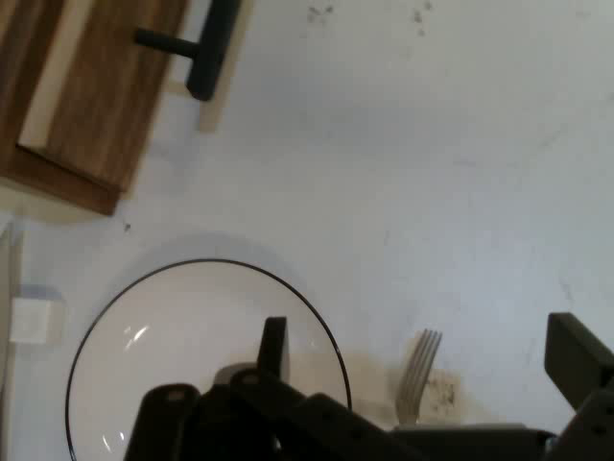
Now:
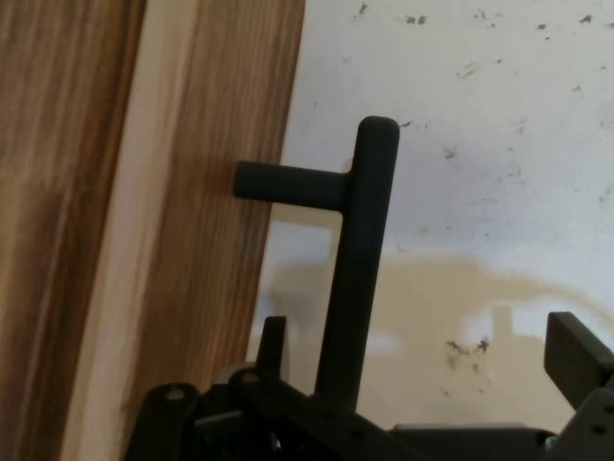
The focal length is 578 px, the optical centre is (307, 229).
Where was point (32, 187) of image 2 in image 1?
out of view
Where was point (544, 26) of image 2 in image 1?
out of view
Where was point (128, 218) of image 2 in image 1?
out of view
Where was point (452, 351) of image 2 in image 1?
[312, 13]
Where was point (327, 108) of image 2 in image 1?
out of view
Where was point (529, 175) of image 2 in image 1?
out of view
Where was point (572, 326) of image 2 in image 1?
on the gripper
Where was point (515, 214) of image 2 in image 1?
out of view
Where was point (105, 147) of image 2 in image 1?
out of view
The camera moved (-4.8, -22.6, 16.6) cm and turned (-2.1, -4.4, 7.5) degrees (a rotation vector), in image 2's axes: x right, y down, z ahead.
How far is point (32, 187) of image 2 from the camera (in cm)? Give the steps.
In image 1: out of view, so can't triangulate
Depth by eye ≈ 14.5 cm
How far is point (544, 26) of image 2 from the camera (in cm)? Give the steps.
In image 1: out of view, so can't triangulate
Depth by eye ≈ 25.5 cm
